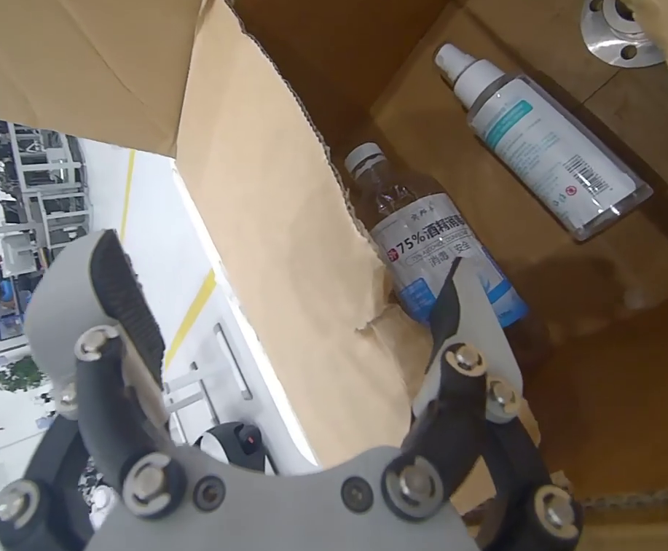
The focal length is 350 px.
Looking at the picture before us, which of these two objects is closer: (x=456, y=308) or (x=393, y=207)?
(x=456, y=308)

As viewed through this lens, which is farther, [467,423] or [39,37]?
[39,37]

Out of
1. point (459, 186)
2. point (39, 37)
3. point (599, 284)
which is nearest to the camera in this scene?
point (39, 37)

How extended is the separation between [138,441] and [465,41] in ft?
0.903

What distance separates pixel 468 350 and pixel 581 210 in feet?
0.461

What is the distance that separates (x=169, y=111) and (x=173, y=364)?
10.357ft

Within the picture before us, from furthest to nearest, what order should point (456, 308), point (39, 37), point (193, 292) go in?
point (193, 292) > point (39, 37) > point (456, 308)

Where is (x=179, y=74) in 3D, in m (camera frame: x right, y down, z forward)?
(-0.085, -0.112, 0.176)

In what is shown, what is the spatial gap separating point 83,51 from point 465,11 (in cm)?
23.1

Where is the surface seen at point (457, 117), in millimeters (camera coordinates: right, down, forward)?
(85, -109, 243)

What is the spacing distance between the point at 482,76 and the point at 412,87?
0.063 metres

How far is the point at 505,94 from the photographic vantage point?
195 mm

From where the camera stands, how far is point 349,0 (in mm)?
184

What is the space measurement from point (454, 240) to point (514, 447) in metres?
0.156

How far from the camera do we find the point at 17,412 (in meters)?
5.331

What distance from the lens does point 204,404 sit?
2.511 metres

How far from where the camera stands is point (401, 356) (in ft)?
0.408

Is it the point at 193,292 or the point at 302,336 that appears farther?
the point at 193,292

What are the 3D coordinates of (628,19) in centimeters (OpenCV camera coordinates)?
(14.9, -12.7, 16.9)

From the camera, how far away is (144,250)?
2.894m

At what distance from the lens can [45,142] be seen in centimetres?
395.3

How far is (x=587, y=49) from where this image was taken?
189mm

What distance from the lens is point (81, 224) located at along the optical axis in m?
4.567
